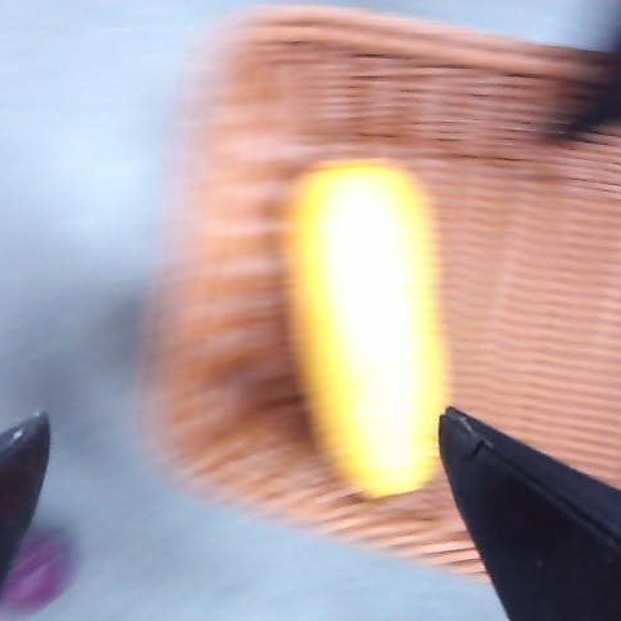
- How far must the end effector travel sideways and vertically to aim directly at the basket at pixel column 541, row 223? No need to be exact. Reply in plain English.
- 14 cm to the right and 1 cm up, then it's aligned.
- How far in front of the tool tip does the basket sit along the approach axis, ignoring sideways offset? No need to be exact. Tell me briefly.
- About 17 cm along the axis.
